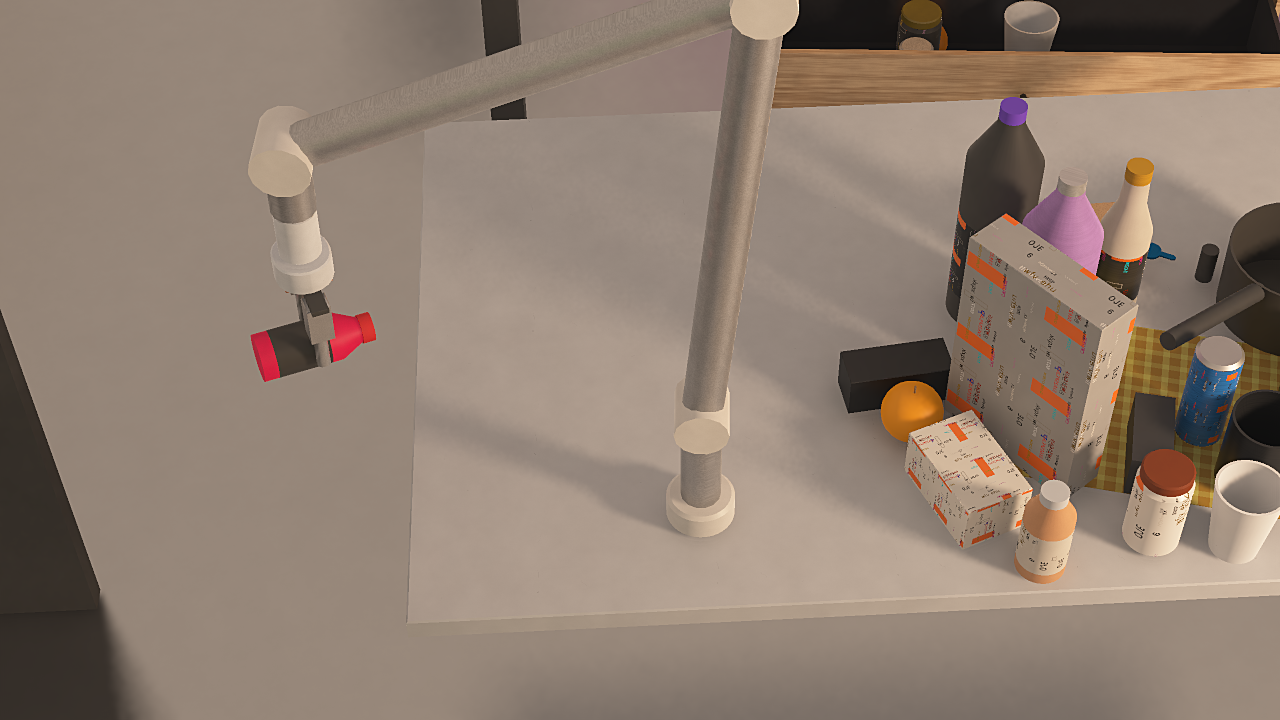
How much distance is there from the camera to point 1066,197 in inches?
82.47

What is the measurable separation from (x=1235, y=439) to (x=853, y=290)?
50.3 centimetres

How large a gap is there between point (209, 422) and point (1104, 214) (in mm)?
1518

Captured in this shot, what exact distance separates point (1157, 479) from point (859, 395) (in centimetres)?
36.1

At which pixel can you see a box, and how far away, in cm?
(967,479), 213.4 cm

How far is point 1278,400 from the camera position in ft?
7.117

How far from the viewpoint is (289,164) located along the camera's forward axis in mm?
1789

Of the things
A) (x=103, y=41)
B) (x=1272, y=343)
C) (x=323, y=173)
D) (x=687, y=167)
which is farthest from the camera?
(x=103, y=41)

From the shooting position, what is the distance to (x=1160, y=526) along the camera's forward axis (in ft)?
6.873

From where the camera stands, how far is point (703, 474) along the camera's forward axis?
2107 millimetres

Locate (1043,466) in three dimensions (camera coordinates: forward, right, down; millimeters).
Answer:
(2186, 444, 117)

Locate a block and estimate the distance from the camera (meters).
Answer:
(1147, 431), 2.185 meters

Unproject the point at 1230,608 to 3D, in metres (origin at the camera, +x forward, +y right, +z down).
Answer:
(2.932, 0.871, 0.366)

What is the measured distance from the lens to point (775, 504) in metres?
2.196

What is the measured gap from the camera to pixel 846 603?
2.108m

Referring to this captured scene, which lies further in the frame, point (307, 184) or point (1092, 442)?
point (1092, 442)

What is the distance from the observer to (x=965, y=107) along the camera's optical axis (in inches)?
104.37

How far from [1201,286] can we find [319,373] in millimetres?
1489
